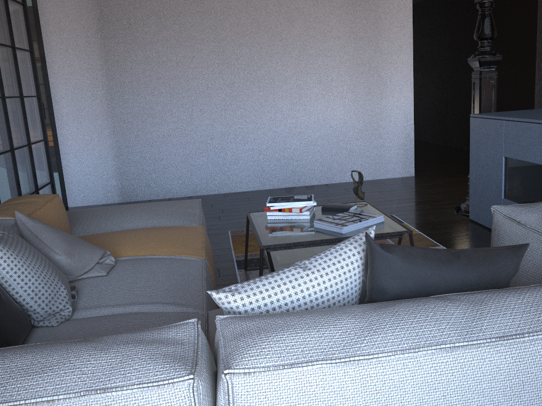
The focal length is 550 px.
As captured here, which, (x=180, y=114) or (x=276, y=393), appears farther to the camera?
(x=180, y=114)

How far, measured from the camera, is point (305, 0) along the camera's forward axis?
588cm

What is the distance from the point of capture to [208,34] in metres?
5.83

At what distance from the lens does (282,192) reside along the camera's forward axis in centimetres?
601

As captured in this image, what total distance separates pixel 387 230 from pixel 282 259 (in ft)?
2.11

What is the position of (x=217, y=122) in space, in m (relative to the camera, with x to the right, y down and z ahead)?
(-0.59, -0.88, 6.02)

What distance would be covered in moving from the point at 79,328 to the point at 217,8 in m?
4.68

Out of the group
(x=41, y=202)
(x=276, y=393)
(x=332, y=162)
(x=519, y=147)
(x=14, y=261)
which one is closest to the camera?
(x=276, y=393)

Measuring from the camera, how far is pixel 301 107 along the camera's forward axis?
611cm

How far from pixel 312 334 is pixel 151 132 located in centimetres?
517

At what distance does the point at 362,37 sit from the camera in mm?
6034

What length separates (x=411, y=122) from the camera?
630cm

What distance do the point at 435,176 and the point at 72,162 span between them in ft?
13.3

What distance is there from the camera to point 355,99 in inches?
243

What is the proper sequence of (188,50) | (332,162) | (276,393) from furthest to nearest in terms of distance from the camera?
(332,162)
(188,50)
(276,393)

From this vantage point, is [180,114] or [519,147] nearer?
[519,147]

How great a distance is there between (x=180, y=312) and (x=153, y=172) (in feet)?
14.0

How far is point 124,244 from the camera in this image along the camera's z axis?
9.09 feet

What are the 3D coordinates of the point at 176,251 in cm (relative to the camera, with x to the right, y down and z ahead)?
(-46, 24, 268)

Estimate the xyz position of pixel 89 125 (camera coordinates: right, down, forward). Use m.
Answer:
(-1.93, -0.83, 5.86)

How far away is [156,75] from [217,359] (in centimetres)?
512

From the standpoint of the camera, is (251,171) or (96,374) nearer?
(96,374)

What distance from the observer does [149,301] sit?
2027mm
